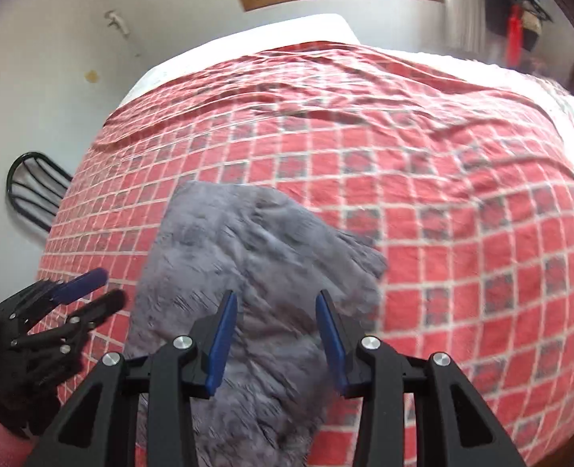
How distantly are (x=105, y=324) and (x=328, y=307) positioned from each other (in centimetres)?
39.8

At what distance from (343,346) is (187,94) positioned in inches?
28.50

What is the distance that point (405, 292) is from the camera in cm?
23.5

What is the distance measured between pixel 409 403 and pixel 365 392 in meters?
0.197

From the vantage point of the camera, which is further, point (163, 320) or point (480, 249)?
point (480, 249)

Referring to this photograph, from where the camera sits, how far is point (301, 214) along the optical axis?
0.192 m

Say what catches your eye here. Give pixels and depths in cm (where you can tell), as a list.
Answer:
- bed cover [455,215]: 26.6 cm
- black chair [32,191]

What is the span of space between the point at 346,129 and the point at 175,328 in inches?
14.03

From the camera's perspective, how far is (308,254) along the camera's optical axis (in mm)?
170

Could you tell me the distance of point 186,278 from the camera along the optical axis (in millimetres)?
195

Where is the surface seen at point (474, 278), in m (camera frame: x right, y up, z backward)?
(0.231, -0.053, -0.232)

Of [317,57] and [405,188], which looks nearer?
[405,188]

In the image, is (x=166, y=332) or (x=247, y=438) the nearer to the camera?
(x=247, y=438)

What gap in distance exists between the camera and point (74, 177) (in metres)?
0.616

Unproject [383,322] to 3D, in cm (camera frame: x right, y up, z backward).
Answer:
(10.0, -9.0, -22.7)

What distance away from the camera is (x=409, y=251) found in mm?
254

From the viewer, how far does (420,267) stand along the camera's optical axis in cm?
24.5

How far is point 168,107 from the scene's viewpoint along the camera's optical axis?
57.2 cm
